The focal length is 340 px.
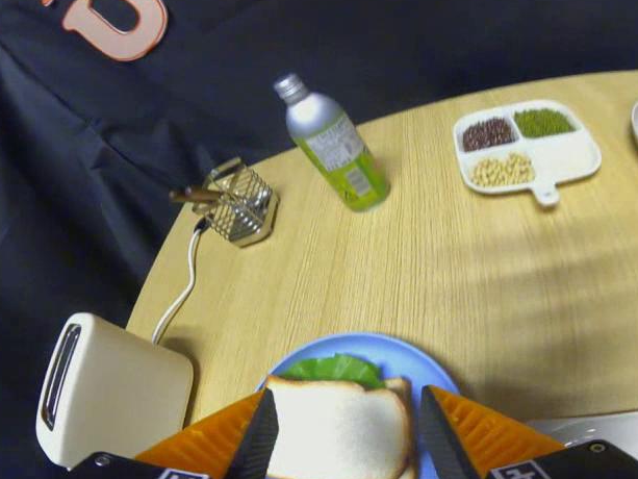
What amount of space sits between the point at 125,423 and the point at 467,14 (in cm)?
74.4

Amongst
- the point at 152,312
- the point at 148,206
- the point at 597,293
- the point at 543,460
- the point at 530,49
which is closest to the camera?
the point at 543,460

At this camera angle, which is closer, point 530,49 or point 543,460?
point 543,460

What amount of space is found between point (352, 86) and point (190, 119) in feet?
1.487

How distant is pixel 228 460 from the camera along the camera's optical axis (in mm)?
81

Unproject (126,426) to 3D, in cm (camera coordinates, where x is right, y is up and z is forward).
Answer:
(-21.9, -23.0, 27.7)

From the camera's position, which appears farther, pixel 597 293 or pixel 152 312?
pixel 152 312

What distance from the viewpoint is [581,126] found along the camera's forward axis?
29.1 cm

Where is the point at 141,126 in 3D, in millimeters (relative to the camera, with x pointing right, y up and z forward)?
(-533, 389, 868)

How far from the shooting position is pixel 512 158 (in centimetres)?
32.4

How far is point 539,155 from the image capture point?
0.996ft

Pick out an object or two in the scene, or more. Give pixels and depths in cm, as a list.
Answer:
- toaster (112, 389): 28.4 cm
- blue plate (425, 372): 23.5 cm
- leafy greens (333, 370): 27.3 cm
- top bread slice (339, 433): 22.2 cm

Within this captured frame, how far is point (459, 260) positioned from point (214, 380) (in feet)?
1.069

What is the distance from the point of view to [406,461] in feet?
0.620

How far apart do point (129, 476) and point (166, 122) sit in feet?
3.267

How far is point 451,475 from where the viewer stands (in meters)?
0.077

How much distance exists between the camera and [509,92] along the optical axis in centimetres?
42.4

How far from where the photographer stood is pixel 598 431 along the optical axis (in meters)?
0.133
